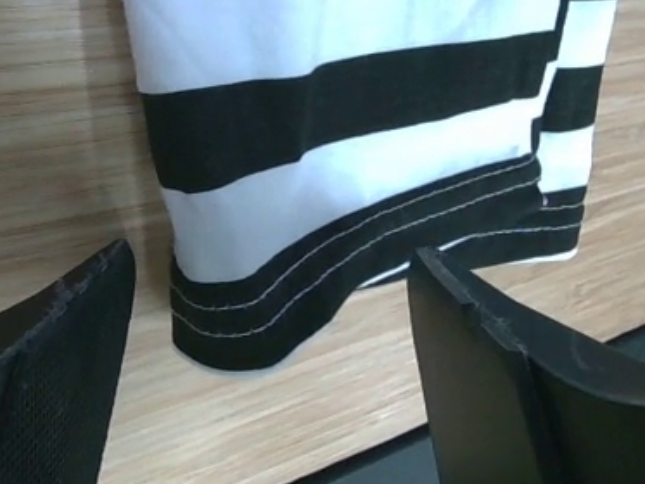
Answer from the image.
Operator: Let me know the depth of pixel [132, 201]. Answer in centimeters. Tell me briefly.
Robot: In camera coordinates, pixel [132, 201] has a depth of 14.7 centimeters.
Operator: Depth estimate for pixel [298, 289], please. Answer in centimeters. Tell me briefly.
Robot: Seen from the camera, pixel [298, 289] lies at a depth of 16.2 centimeters.
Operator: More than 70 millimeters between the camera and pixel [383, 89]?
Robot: Yes.
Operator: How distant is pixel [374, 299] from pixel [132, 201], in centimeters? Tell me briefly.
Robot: The real-world distance between pixel [132, 201] and pixel [374, 299] is approximately 8.3 centimeters.
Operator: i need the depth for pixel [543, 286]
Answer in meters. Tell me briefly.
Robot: In this image, the depth of pixel [543, 286] is roughly 0.249 meters.
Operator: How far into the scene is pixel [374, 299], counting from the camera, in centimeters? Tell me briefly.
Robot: In this image, the depth of pixel [374, 299] is roughly 20.2 centimeters.
